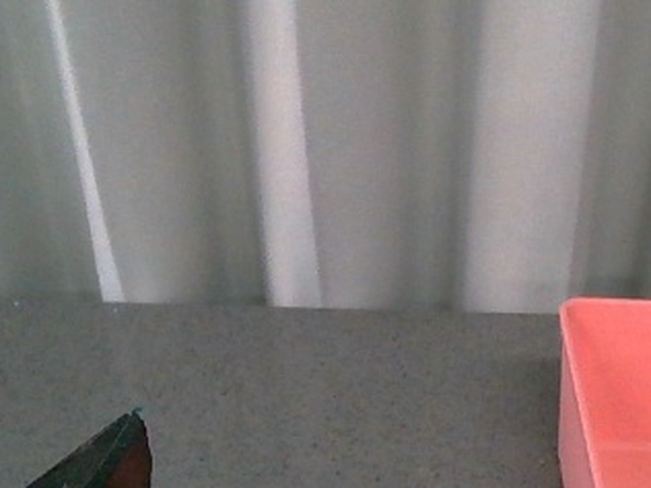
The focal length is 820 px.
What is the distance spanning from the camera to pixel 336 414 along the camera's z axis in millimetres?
545

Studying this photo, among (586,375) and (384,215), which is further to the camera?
(384,215)

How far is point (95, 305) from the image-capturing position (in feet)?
2.239

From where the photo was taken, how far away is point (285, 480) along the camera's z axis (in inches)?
19.44

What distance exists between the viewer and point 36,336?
646 millimetres

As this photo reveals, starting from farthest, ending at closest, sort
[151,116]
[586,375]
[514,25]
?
[151,116], [514,25], [586,375]

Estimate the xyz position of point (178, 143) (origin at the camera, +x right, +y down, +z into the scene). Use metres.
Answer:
(-0.109, -0.075, 0.630)

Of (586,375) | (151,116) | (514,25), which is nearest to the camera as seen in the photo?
(586,375)

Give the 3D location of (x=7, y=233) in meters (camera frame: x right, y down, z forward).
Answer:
(-0.257, -0.008, 0.694)

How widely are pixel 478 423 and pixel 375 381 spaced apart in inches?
3.21

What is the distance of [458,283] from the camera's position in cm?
66.5

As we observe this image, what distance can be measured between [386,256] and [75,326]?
24.7 cm

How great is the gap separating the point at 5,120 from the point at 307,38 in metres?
0.258

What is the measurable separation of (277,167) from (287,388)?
16.0 centimetres

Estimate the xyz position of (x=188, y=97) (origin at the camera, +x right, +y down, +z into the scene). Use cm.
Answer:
(-9.9, -10.7, 61.7)

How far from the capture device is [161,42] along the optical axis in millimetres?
590

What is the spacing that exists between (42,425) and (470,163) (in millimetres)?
347

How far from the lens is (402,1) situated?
557 mm

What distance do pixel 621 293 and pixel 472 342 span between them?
15.3 centimetres

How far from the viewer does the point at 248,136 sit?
24.48 inches

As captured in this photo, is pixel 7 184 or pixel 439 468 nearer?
pixel 439 468

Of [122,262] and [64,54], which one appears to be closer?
[64,54]

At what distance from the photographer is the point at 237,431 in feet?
1.759
